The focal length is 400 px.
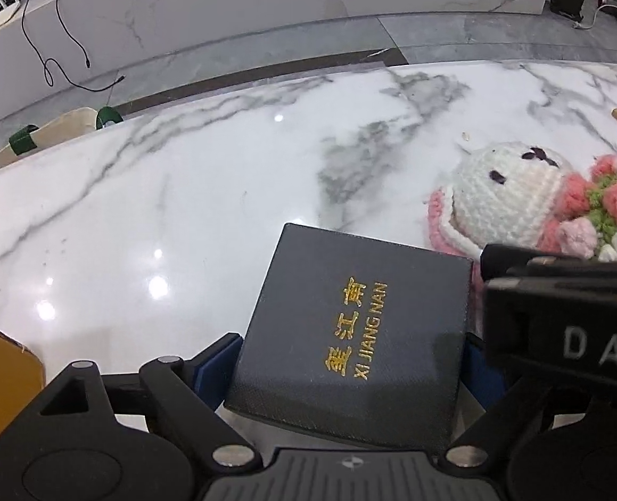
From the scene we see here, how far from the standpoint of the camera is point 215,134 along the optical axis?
0.757 feet

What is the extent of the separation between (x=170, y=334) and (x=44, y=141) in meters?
0.377

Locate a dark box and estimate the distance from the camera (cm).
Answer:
[353,337], 12.1 cm

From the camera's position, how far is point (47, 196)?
0.224 meters

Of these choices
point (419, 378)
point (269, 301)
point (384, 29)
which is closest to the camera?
point (419, 378)

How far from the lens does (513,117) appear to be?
0.721 ft

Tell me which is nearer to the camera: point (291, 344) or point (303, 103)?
point (291, 344)

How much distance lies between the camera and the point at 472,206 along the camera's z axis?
14.1cm

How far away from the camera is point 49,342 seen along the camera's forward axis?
17.3 cm

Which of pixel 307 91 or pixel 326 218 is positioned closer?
pixel 326 218

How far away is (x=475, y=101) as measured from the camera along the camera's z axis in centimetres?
22.9

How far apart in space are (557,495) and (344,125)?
0.213 m

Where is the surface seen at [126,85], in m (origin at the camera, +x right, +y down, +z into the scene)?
(-0.523, -0.456, 0.966)

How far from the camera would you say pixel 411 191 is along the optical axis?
0.645ft

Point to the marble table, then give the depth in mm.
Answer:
[163,189], 213 mm

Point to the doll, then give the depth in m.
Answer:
(551, 203), 0.120 m

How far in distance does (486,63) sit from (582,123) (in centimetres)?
8.4

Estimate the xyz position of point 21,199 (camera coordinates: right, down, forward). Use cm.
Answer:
(-20.7, -3.4, 22.6)

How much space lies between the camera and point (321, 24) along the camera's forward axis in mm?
1024

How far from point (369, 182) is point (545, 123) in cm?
13.2
